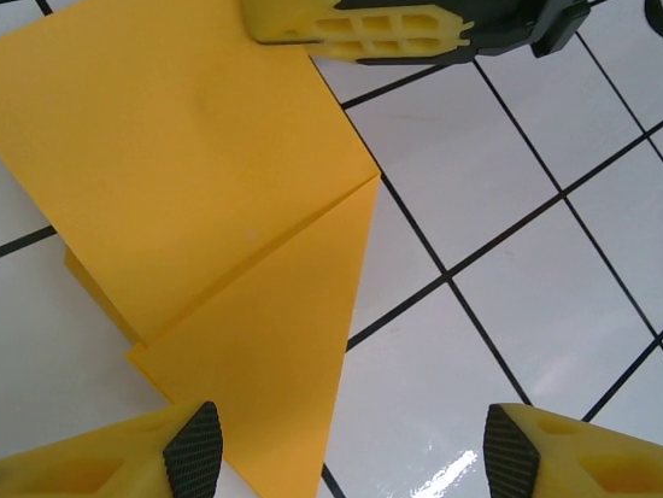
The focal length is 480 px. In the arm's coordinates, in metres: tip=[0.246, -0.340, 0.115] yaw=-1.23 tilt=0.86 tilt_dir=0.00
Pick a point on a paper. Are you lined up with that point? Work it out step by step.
Paper: pixel (192, 188)
Where the gripper would land if lowered vertically: (269, 420)
Error right in the picture: about -0.034 m
Error up in the picture: about 0.067 m
Picture right, in the arm's axes = (cos(yaw), sin(yaw)) = (cos(-1.23), sin(-1.23)) = (0.334, -0.942)
Picture up, in the arm's axes = (-sin(yaw), cos(yaw)) = (0.942, 0.334)
Move = error right * picture right + error up * picture up = -0.034 * (0.334, -0.942) + 0.067 * (0.942, 0.334) = (0.052, 0.054) m
New position = tip + move = (0.246, -0.340) + (0.052, 0.054) = (0.298, -0.286) m
Distance to move = sqrt(0.052^2 + 0.054^2) = 0.075 m
Lined up (within 0.02 m)? 0.075 >= 0.02, so no
